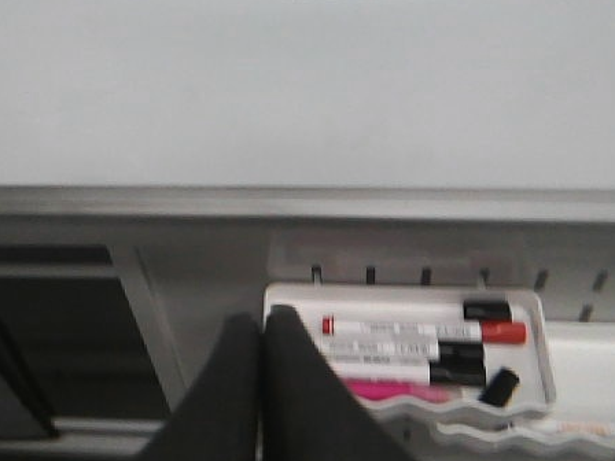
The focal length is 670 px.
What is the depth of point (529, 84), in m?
0.359
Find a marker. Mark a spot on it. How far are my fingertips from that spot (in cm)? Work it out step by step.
Where the fingertips would meet: at (269, 358), depth ≈ 11.7 cm
Marker: at (471, 331), depth ≈ 48.2 cm
Ahead = object depth - fingertip depth = 48.2 - 11.7 = 36.5 cm
Right of the fingertips ≈ 14.6 cm
Down from the fingertips ≈ 7.9 cm
Distance = √(ahead² + right² + down²) = √(36.5² + 14.6² + 7.9²) = 40.1 cm
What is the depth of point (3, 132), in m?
0.400
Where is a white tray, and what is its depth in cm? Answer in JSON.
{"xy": [391, 303], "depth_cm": 50.1}
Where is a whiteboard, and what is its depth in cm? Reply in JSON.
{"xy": [102, 26], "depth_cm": 37.7}
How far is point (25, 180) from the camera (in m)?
0.406
